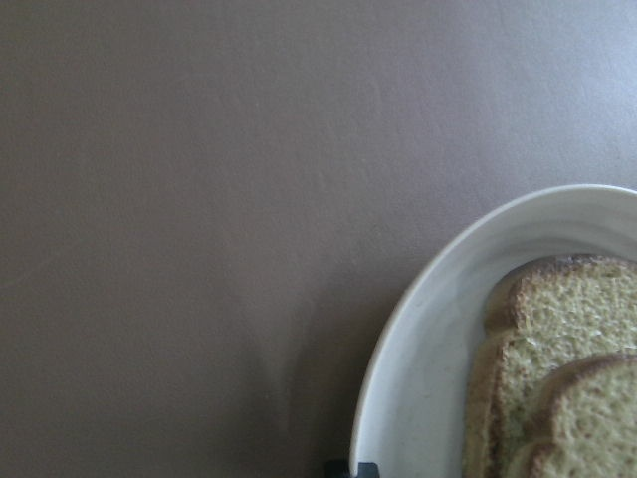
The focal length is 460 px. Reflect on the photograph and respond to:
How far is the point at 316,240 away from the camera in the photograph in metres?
0.172

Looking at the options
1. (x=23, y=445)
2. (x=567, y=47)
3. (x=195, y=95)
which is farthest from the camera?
(x=567, y=47)

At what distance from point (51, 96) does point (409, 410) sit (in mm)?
162

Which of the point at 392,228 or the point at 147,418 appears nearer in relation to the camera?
the point at 147,418

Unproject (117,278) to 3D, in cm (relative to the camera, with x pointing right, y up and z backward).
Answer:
(-6.4, -1.2, -14.8)

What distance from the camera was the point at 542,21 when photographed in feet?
0.745

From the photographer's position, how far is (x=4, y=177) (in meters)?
0.140

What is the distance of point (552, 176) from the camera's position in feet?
0.704

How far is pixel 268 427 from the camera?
0.516ft

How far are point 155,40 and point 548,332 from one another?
0.569 feet

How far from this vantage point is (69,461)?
137 millimetres

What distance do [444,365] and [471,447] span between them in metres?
0.029

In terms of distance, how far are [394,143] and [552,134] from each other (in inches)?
3.39

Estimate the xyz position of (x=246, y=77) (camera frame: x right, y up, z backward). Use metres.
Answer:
(-0.027, 0.061, -0.171)

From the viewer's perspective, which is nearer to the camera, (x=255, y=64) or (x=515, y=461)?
(x=515, y=461)

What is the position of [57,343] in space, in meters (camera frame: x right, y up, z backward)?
(-0.079, -0.031, -0.140)

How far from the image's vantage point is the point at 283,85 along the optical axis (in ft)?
0.576

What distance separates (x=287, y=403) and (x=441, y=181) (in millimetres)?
108

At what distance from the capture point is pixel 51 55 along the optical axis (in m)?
0.150

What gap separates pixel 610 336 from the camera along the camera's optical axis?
170mm

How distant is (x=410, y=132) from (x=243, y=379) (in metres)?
0.117

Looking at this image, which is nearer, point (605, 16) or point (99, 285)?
point (99, 285)

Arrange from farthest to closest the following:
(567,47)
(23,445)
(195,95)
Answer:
(567,47)
(195,95)
(23,445)
